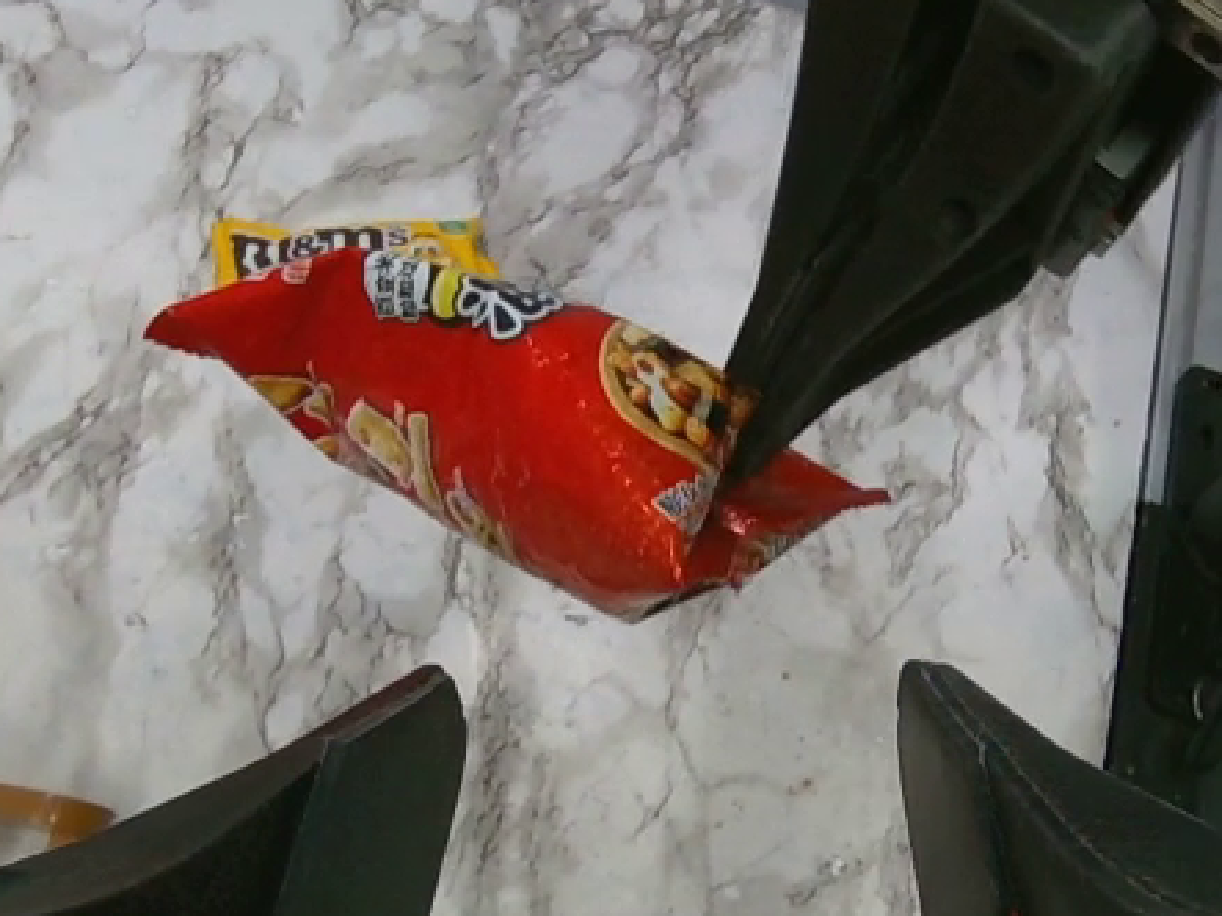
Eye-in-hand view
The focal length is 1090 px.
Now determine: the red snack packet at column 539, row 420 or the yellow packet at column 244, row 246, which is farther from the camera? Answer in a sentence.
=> Checking the red snack packet at column 539, row 420 against the yellow packet at column 244, row 246, the farther from the camera turns out to be the yellow packet.
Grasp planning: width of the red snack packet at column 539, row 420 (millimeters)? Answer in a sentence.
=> The red snack packet at column 539, row 420 measures 50 mm across.
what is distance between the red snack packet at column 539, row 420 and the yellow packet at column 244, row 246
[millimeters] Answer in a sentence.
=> The Euclidean distance from the red snack packet at column 539, row 420 to the yellow packet at column 244, row 246 measures 368 mm.
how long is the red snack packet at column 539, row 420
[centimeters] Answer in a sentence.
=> The overall length of the red snack packet at column 539, row 420 works out to 12.0 cm.
